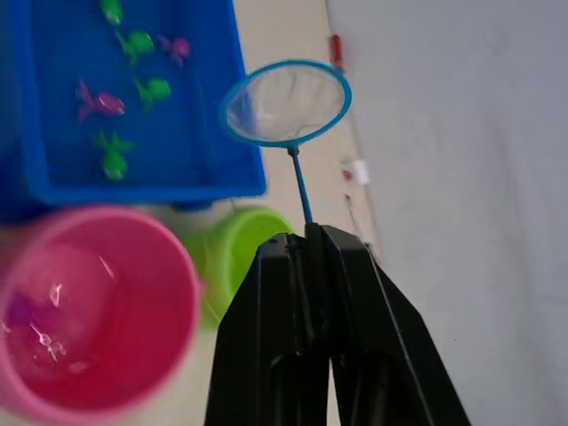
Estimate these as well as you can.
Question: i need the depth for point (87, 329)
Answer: 23.5 centimetres.

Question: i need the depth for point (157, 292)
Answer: 24.4 centimetres.

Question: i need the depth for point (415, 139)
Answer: 61.3 centimetres.

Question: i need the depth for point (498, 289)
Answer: 56.5 centimetres.

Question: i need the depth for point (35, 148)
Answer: 18.1 centimetres.

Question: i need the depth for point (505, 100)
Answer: 52.4 centimetres.

